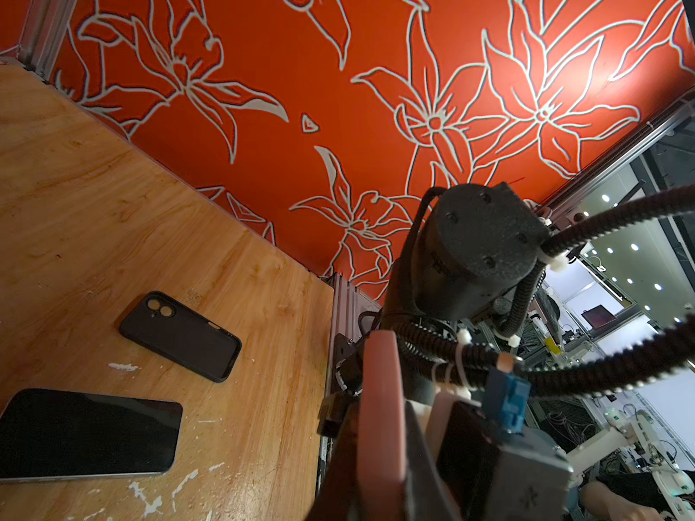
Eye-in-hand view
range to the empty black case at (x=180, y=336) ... 44.2 cm
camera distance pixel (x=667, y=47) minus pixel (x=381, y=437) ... 47.8 cm
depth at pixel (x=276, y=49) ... 58.5 cm
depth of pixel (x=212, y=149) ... 69.3 cm
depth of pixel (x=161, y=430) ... 36.0 cm
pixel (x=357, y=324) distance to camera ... 77.6 cm
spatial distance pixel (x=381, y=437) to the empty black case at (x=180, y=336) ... 45.4 cm
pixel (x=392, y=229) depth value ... 79.2 cm
